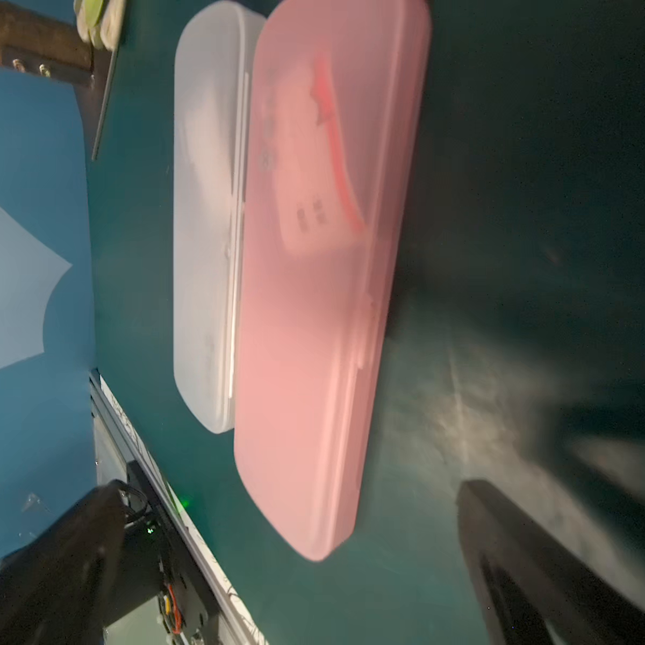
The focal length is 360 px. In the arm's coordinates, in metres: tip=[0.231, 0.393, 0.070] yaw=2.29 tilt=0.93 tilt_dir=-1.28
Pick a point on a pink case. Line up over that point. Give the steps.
Pink case: at (342, 52)
Going straight down, the gripper lands at: (415, 445)
Gap right in the picture: about -0.022 m
Gap up in the picture: about 0.125 m
Picture right, in the arm's axes = (cos(yaw), sin(yaw)) = (cos(2.29), sin(2.29)) = (-0.659, 0.752)
Picture up, in the arm's axes = (-sin(yaw), cos(yaw)) = (-0.752, -0.659)
Move = gap right * picture right + gap up * picture up = -0.022 * (-0.659, 0.752) + 0.125 * (-0.752, -0.659) = (-0.080, -0.099) m
Goal = tip + move = (0.231, 0.393) + (-0.080, -0.099) = (0.151, 0.294) m
Length of the move = sqrt((-0.080)^2 + (-0.099)^2) = 0.127 m
Already lined up (within 0.02 m)? 0.127 >= 0.02, so no
